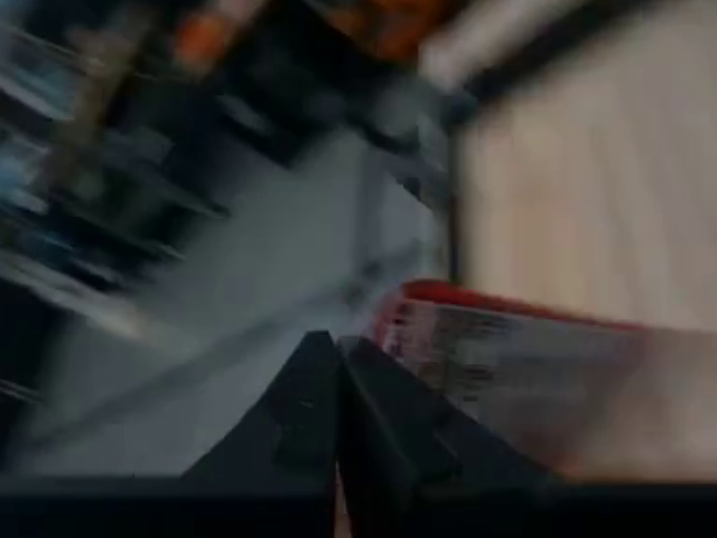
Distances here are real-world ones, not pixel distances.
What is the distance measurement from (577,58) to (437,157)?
15.3 cm

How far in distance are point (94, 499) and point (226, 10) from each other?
319.7 cm

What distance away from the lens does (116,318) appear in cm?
421.6

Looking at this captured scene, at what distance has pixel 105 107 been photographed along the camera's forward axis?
3.545 m

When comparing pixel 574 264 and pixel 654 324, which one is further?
pixel 574 264

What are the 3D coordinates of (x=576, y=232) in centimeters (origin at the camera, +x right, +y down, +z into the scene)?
(16.1, -2.7, 47.3)

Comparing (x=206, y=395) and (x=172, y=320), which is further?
(x=172, y=320)

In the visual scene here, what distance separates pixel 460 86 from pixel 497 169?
0.454 ft

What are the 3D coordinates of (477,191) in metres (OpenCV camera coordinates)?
(0.109, -0.073, 0.583)

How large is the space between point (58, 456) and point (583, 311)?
4.048 meters

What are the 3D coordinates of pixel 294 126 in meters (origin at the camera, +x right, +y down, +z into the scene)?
(-0.328, -0.713, 2.997)

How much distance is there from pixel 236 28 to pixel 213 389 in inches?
66.42

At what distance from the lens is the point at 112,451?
3.109 metres

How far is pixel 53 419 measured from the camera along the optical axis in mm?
4086

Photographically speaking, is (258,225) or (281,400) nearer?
(281,400)

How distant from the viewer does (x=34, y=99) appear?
3.807 meters

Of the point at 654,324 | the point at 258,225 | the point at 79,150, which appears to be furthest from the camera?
the point at 79,150

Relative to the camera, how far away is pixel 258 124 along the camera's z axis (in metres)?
2.994

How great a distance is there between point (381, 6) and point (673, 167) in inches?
91.04

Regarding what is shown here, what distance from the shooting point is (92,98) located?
347.3cm

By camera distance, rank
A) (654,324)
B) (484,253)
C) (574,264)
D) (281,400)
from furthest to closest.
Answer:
(484,253)
(574,264)
(654,324)
(281,400)

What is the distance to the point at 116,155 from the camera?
140.30 inches

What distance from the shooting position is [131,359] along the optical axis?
3621 mm
